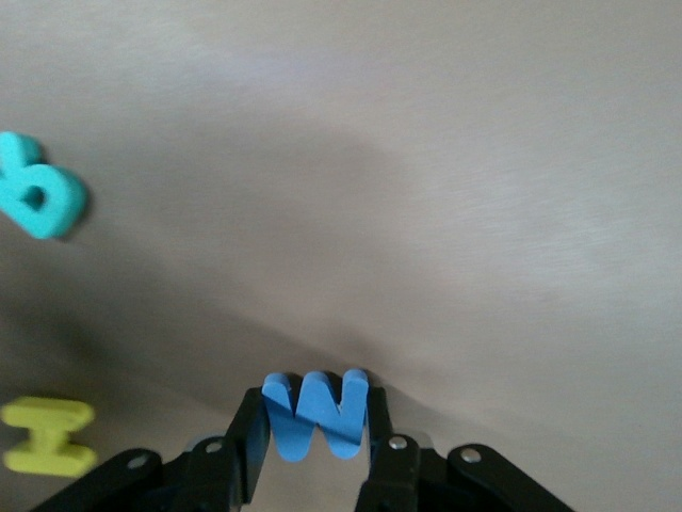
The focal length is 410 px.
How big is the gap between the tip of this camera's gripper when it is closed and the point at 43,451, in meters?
0.112

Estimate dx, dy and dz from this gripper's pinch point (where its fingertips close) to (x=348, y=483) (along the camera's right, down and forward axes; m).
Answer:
(0.013, 0.033, 0.005)

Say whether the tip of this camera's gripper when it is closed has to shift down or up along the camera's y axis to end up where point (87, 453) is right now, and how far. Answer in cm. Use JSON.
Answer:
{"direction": "down", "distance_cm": 2.2}

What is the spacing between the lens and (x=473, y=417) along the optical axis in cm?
16.1

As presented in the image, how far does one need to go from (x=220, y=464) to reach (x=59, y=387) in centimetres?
10.7

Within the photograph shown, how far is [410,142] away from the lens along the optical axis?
14.5cm

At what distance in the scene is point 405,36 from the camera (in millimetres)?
140

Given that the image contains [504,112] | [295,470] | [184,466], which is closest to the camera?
[184,466]

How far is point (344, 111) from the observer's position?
0.475 feet

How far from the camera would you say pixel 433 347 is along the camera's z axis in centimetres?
15.7

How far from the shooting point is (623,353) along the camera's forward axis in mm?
153

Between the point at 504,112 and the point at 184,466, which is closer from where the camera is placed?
the point at 184,466

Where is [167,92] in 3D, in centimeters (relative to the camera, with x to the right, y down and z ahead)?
(-6.3, -6.0, 14.7)

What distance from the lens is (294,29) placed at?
5.57 inches

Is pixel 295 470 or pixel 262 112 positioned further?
pixel 295 470

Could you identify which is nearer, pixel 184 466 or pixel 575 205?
pixel 184 466

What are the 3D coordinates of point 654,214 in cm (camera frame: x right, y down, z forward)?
(11.0, -1.5, 14.4)

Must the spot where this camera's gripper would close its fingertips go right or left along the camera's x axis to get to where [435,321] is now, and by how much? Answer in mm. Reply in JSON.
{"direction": "right", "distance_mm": 45}

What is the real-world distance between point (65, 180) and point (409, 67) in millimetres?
128

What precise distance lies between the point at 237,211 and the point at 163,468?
0.086 meters

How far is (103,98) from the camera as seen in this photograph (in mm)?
149

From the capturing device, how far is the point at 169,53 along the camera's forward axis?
0.145 meters

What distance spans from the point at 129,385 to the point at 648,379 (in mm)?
203

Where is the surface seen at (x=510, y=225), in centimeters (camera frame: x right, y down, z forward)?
(6.0, -1.2, 14.8)

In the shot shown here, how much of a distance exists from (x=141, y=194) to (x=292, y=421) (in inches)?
4.01

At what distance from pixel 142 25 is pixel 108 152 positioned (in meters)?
0.047

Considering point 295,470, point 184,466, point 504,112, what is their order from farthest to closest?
point 295,470, point 504,112, point 184,466
